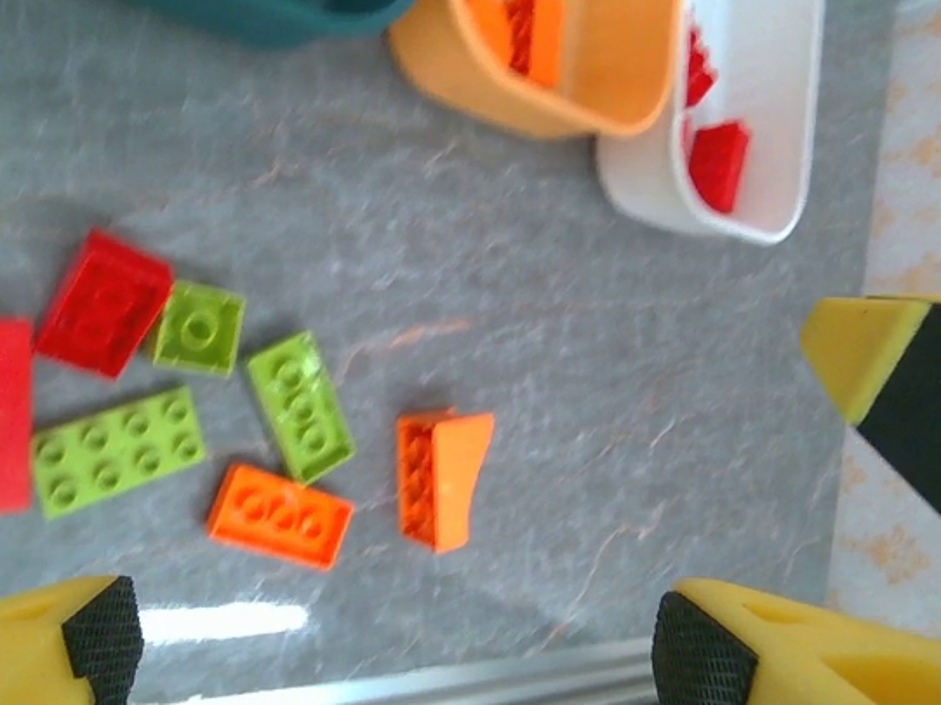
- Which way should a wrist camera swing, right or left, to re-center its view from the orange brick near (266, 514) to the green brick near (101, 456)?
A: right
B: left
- B
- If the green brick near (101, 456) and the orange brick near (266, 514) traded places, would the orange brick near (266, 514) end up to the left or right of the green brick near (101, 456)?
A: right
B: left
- B
